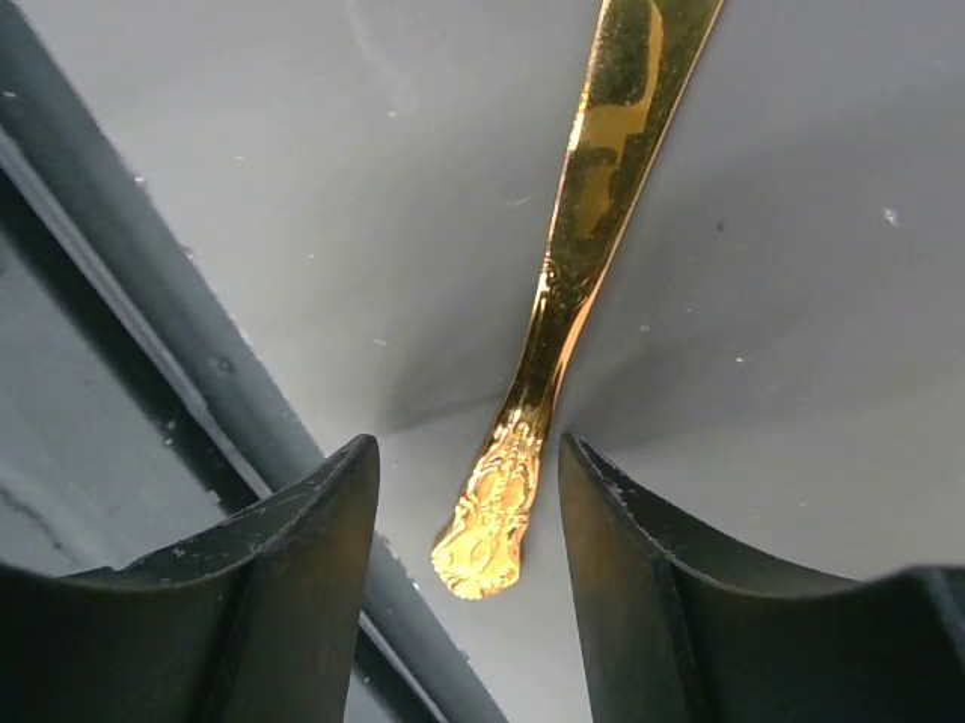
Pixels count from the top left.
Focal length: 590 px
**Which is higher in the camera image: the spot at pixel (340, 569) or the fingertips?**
the fingertips

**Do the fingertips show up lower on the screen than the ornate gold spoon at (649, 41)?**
yes

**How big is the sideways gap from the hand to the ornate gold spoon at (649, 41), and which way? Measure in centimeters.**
3.4 to the right

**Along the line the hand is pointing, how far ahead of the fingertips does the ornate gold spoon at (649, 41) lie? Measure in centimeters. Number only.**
3.2

